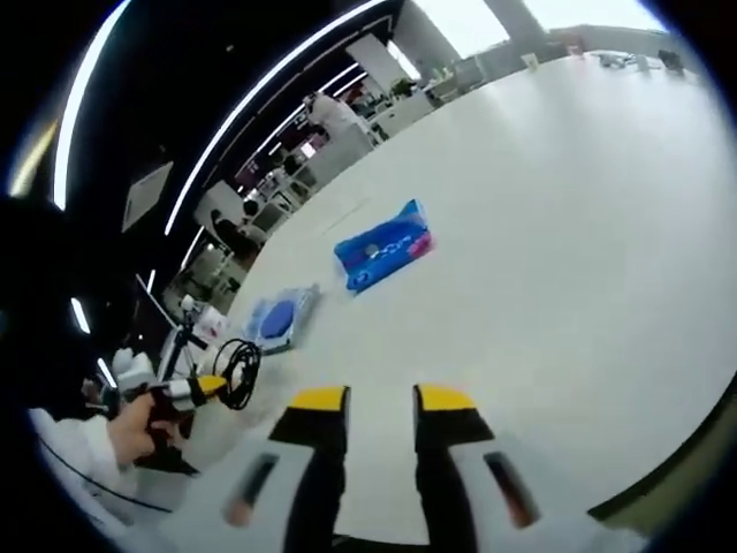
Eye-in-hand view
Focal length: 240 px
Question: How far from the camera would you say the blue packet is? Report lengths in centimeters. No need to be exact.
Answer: 32

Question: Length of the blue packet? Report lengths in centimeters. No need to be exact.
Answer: 13

